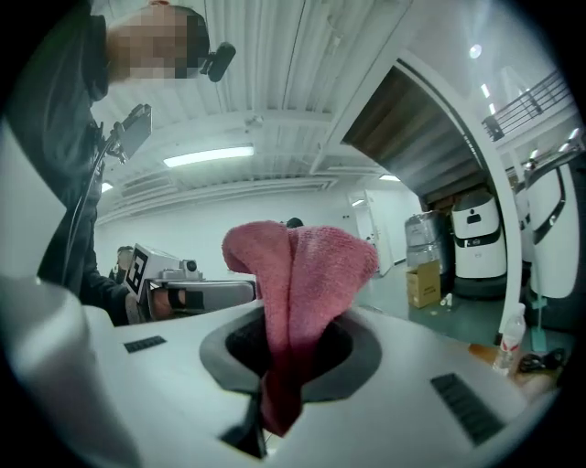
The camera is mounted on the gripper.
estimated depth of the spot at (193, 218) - 265 centimetres.
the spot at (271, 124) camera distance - 150 centimetres.
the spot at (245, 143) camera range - 190 centimetres.
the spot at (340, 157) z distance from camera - 243 centimetres.
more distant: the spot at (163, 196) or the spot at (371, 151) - The spot at (163, 196).
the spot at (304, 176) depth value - 301 centimetres.
